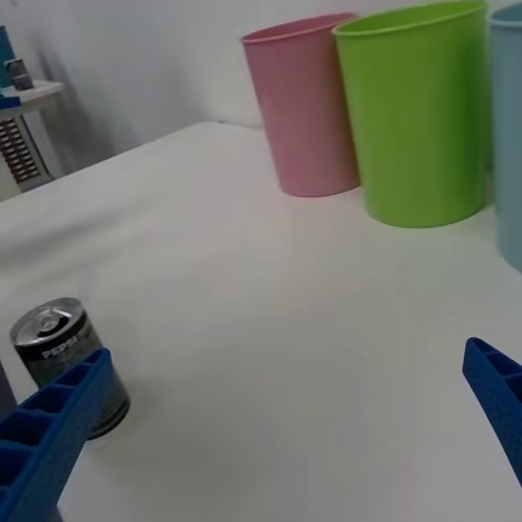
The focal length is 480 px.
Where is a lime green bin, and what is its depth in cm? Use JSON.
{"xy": [418, 99], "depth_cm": 47.3}
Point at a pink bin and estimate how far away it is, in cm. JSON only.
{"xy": [297, 80], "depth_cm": 59.7}
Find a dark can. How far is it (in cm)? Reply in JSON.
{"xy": [47, 342], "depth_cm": 32.3}
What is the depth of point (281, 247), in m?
0.57
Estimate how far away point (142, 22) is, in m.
1.26
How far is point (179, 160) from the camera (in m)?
0.96
